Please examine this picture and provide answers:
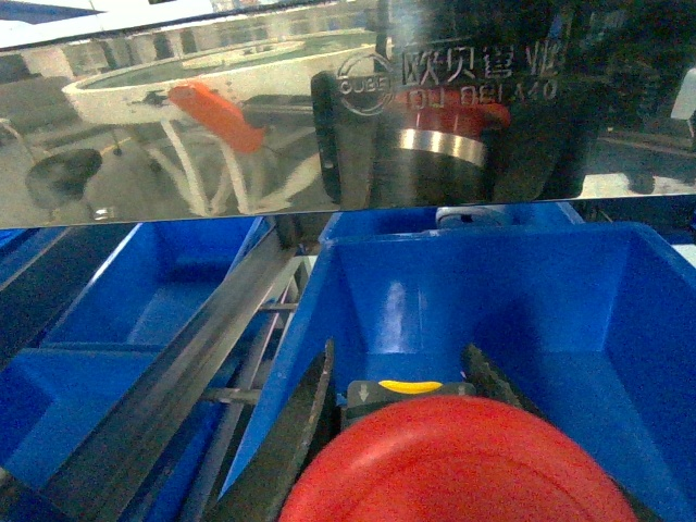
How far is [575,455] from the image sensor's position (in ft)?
0.201

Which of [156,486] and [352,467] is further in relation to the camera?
[156,486]

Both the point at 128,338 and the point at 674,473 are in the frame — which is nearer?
the point at 674,473

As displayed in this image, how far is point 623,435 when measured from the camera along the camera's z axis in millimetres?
446

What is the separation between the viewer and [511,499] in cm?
6.1

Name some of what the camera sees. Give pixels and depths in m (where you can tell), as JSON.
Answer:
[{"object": "steel shelf beam", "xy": [273, 141]}, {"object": "deep blue container", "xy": [609, 306], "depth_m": 0.512}, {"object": "red button", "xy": [457, 461], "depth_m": 0.061}]

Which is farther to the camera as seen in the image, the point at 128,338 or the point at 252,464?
the point at 128,338

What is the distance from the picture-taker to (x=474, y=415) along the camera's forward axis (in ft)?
0.220

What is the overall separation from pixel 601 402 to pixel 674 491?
10.5 cm

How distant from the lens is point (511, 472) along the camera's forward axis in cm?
6.3

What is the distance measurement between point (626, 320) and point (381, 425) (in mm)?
509

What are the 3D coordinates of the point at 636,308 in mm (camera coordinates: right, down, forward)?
(296, 40, 461)

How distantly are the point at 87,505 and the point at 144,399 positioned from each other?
13.2cm

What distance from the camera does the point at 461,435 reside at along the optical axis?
6.4 cm

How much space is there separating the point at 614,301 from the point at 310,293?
352 millimetres

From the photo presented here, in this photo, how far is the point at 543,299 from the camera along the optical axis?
52.2cm

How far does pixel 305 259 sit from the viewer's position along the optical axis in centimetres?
105.6

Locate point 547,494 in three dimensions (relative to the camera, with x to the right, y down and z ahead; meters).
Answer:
(0.025, 0.030, 0.058)
